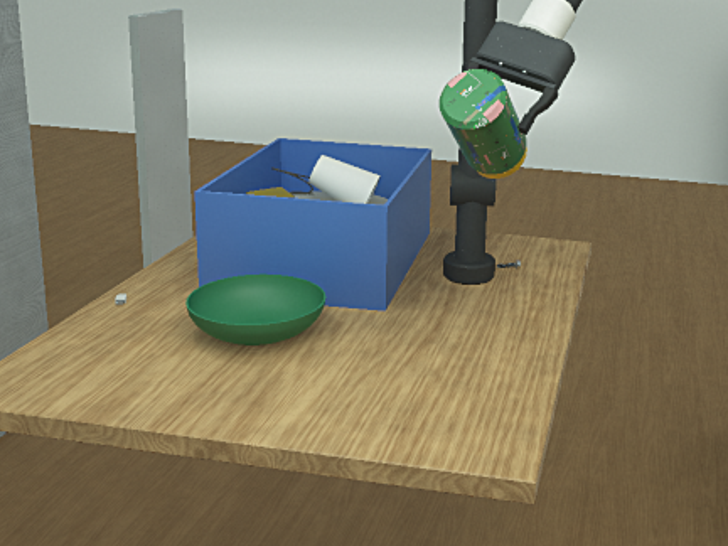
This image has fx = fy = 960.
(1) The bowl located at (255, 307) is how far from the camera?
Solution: 149 cm
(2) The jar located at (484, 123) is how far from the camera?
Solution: 107 cm
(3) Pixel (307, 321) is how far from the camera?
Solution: 136 cm
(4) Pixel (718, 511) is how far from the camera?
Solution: 252 cm
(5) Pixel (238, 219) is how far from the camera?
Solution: 151 cm
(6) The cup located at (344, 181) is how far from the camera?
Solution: 166 cm
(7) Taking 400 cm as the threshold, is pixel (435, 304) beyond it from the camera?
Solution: No
